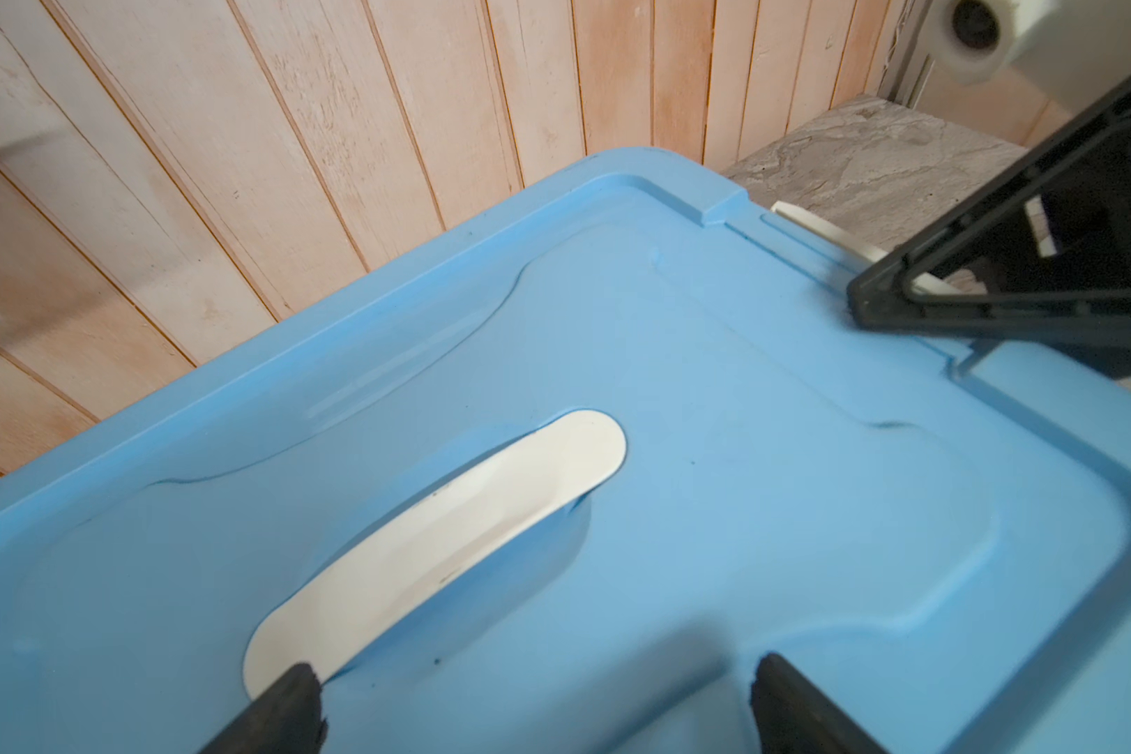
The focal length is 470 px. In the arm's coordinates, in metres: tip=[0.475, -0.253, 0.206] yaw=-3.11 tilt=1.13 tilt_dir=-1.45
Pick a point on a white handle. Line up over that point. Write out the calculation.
White handle: at (550, 466)
Going straight down, the gripper lands at: (540, 698)
Offset right in the image ≈ 0.005 m
Offset up in the image ≈ 0.054 m
Image right, in the arm's axes = (cos(yaw), sin(yaw)) = (cos(-3.11), sin(-3.11)) = (-1.000, -0.032)
Image up, in the arm's axes = (-sin(yaw), cos(yaw)) = (0.032, -1.000)
Move = offset right * image right + offset up * image up = 0.005 * (-1.000, -0.032) + 0.054 * (0.032, -1.000) = (-0.003, -0.054) m
Goal = tip + move = (0.475, -0.253) + (-0.003, -0.054) = (0.472, -0.307) m
Length of the move = sqrt((-0.003)^2 + (-0.054)^2) = 0.054 m
Lined up before the move (within 0.02 m)? 0.054 >= 0.02, so no
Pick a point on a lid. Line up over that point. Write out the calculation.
Lid: at (931, 515)
Going straight down, the gripper lands at: (540, 698)
Offset right in the image ≈ 0.095 m
Offset up in the image ≈ 0.032 m
Image right, in the arm's axes = (cos(yaw), sin(yaw)) = (cos(-3.11), sin(-3.11)) = (-1.000, -0.032)
Image up, in the arm's axes = (-sin(yaw), cos(yaw)) = (0.032, -1.000)
Move = offset right * image right + offset up * image up = 0.095 * (-1.000, -0.032) + 0.032 * (0.032, -1.000) = (-0.094, -0.035) m
Goal = tip + move = (0.475, -0.253) + (-0.094, -0.035) = (0.381, -0.288) m
Length of the move = sqrt((-0.094)^2 + (-0.035)^2) = 0.100 m
Lined up before the move (within 0.02 m)? 0.100 >= 0.02, so no
